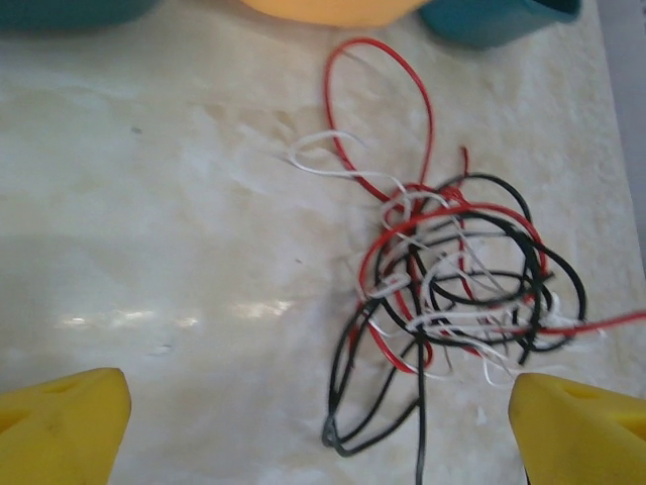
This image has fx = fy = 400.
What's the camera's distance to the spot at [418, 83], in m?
About 0.266 metres
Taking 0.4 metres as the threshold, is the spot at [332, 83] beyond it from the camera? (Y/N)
N
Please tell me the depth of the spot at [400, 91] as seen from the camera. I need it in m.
About 0.260 metres
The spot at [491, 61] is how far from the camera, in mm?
About 351 millimetres
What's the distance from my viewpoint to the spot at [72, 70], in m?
About 0.141 metres
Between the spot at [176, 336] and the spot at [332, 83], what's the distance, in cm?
About 15.7 centimetres
